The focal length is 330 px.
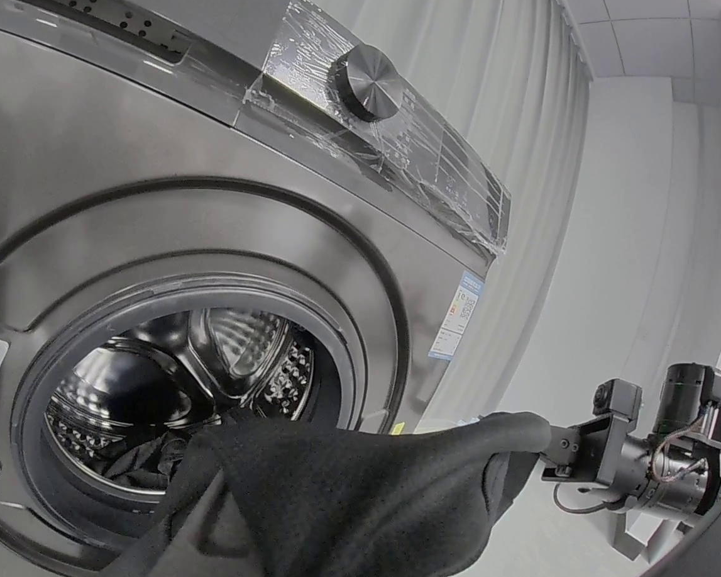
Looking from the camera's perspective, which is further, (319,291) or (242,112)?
(319,291)

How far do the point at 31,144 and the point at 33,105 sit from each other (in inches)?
0.88

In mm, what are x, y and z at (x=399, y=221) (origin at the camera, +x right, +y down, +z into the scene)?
(36, -59, 298)

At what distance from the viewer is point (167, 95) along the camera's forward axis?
0.478 ft

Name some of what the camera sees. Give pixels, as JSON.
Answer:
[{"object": "garment", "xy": [317, 532]}]

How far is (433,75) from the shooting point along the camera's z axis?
1.009 metres

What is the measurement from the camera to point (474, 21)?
1090 mm

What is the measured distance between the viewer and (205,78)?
0.508ft

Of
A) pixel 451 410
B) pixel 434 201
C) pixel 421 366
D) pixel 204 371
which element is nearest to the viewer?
pixel 434 201

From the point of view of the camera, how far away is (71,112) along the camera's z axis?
0.375 ft

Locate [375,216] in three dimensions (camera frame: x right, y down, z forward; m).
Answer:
(0.014, -0.060, 0.276)

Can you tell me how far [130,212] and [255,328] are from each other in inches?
18.18

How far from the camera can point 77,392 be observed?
1.296 feet

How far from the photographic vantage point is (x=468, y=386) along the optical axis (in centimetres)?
191.1

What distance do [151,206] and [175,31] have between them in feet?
0.354

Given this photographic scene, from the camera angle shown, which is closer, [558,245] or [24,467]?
[24,467]

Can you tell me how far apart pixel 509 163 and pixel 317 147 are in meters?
1.544

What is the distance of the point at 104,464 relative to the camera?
0.342 m
